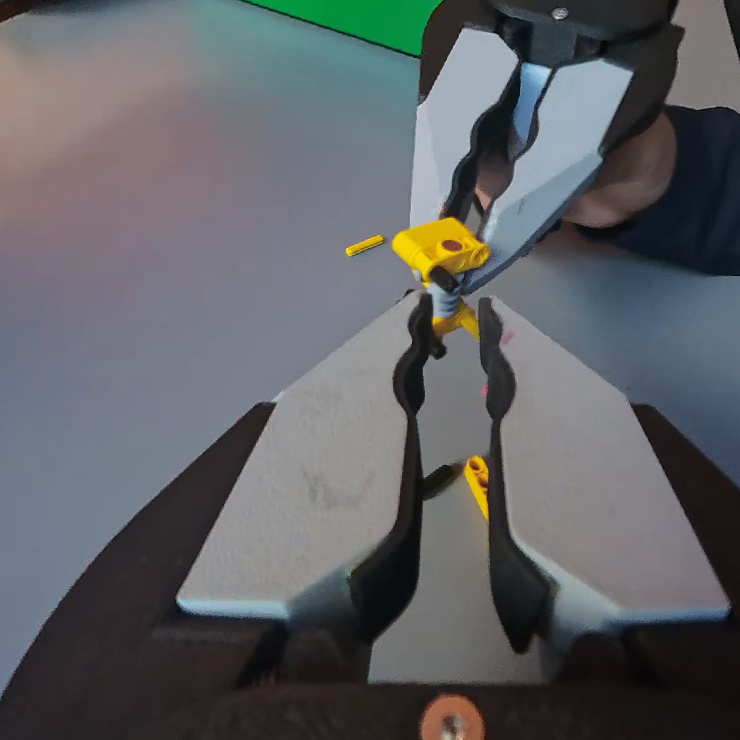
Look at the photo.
Depth ordering question: point (319, 55) in front of point (570, 105) relative to the camera? Return a boolean.
False
Which is more close to camera, point (44, 500) or point (293, 395)?
Point (293, 395)
How much distance separates the camera from point (644, 492)?
7 centimetres
What's the depth to point (438, 53)?
19 centimetres
